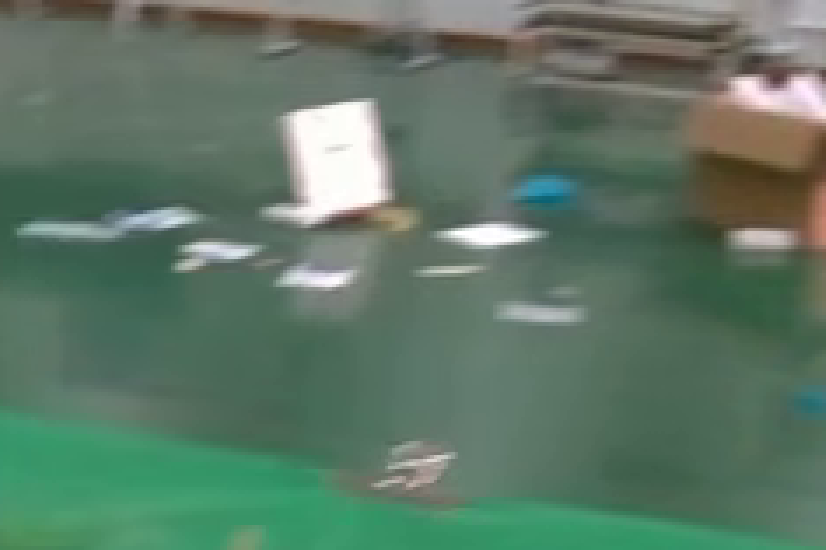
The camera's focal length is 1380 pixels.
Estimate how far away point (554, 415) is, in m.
3.02
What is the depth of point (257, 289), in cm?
369.8
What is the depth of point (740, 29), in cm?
559.9
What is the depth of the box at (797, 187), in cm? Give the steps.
True size ≈ 33.8 cm
Edge pixels: (793, 227), (805, 116)
Size in pixels = √((805 − 793)² + (227 − 116)²) = 112 px
Distance from the camera = focal length × true size ÷ size in pixels = 1380 × 33.8 ÷ 112 = 416.5 cm
